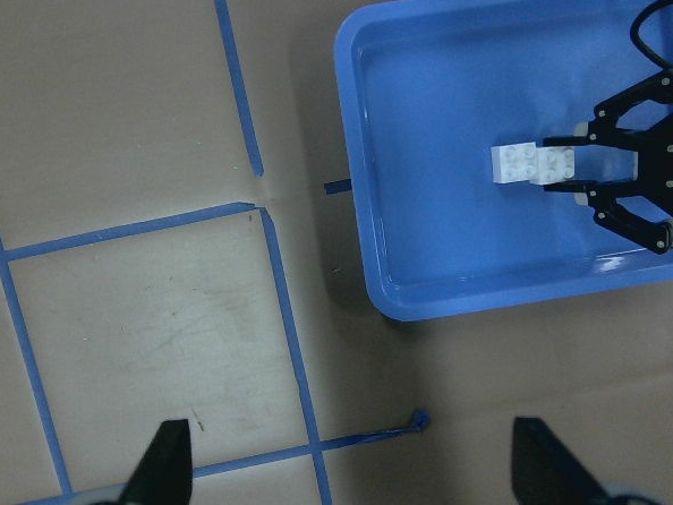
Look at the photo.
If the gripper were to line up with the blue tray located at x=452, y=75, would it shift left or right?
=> For the blue tray located at x=452, y=75, it's right.
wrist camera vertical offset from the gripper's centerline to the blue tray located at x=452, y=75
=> Shift 16.3 cm up to line up.
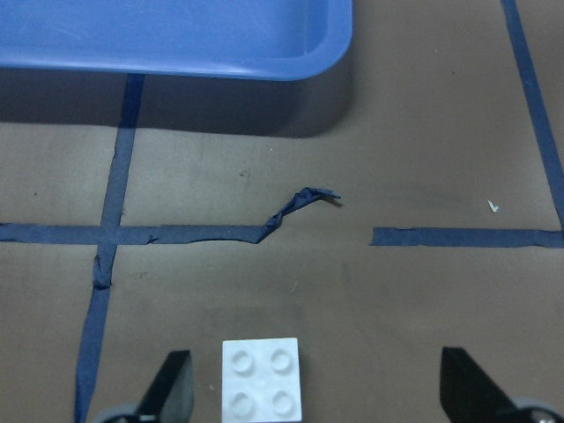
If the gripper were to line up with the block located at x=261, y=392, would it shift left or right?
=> For the block located at x=261, y=392, it's left.
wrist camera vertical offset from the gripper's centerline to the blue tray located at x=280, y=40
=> Shift 15.4 cm up to line up.
